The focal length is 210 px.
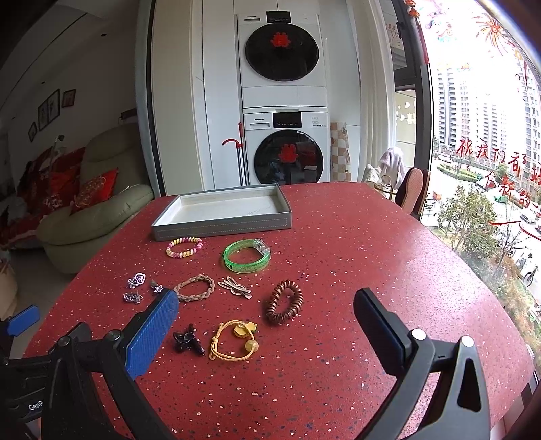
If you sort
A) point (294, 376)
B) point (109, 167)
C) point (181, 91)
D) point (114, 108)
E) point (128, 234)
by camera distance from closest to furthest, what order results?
point (294, 376) → point (128, 234) → point (181, 91) → point (109, 167) → point (114, 108)

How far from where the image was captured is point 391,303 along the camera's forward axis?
0.221 metres

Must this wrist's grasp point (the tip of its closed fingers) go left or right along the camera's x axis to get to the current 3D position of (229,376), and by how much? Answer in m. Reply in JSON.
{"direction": "left", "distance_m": 0.035}

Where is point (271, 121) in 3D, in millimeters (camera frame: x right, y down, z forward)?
(41, -748, 1283)

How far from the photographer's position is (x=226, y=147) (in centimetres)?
139.7

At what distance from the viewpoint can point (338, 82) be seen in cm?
126.0

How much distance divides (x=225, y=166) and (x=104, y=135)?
4.004 ft

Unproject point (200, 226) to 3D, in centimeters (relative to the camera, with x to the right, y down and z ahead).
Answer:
(-12.7, -1.0, 39.6)

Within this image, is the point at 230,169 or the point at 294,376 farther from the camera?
the point at 230,169

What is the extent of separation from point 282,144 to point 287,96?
1.151 ft

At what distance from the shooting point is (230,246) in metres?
0.347

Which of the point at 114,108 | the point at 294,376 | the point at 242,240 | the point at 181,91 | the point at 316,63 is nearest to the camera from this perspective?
the point at 294,376

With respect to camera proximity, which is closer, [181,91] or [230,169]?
[181,91]

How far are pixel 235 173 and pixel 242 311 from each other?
4.518ft

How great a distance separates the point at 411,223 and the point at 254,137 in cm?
120.3

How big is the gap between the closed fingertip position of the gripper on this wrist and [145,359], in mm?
85

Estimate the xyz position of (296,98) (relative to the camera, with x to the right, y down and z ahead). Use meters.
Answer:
(0.214, -0.903, 1.201)

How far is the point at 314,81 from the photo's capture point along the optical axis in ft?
3.710

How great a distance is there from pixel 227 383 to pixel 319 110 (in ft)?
5.004

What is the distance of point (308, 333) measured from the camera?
0.204m

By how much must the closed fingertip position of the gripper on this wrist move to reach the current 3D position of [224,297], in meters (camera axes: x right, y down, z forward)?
(-0.055, 0.051, 0.133)

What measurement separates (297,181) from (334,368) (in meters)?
1.427

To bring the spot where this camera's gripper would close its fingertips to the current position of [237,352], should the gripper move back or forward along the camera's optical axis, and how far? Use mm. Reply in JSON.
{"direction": "forward", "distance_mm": 59}

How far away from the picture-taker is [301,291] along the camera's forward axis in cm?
26.2

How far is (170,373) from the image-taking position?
16.1cm

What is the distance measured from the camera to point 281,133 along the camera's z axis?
1.320 metres

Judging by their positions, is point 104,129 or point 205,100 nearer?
point 205,100
